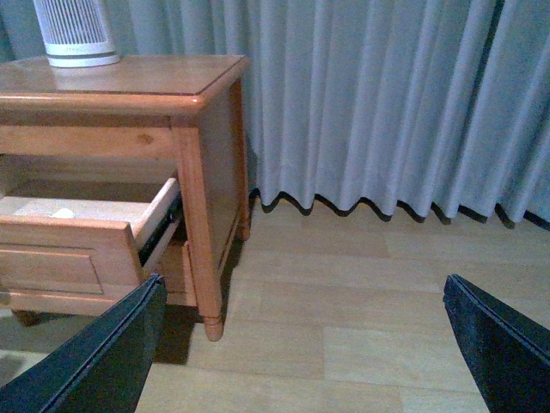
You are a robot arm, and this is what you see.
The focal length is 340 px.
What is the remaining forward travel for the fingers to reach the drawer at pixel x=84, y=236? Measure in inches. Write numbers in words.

Nine inches.

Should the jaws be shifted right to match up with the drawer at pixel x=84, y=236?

No.

